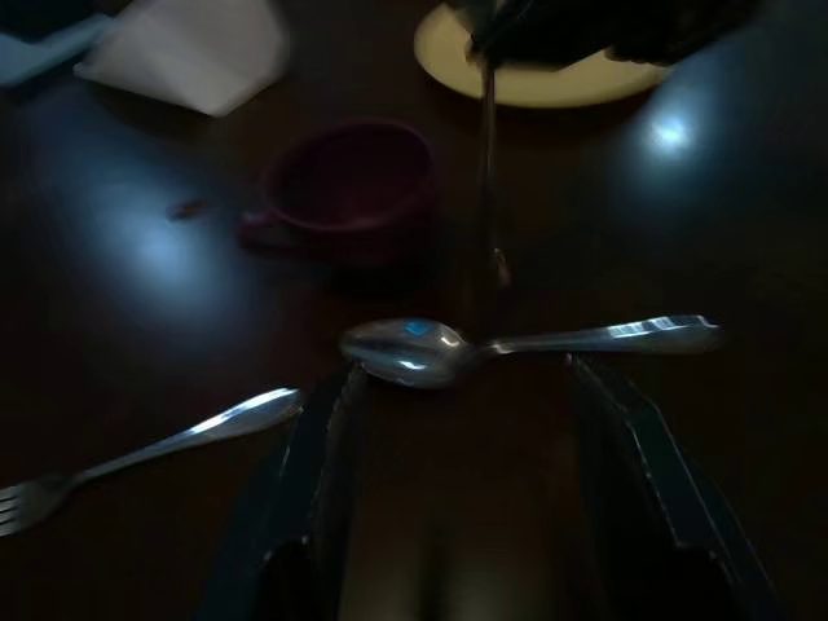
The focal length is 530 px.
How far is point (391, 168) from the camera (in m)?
0.311
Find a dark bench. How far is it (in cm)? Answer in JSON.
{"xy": [117, 260], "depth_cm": 34.3}
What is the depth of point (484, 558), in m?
0.203
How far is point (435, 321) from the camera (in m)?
0.277
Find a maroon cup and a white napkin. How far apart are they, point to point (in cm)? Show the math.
Maroon cup: pixel (349, 180), depth ~ 31.2 cm
White napkin: pixel (194, 45), depth ~ 43.5 cm
Gap in the image plane ~ 20.6 cm
Depth gap = 43.5 - 31.2 = 12.3 cm
Straight-line distance = sqrt(gap in the image plane**2 + depth gap**2) = sqrt(20.6**2 + 12.3**2) = 24.0 cm
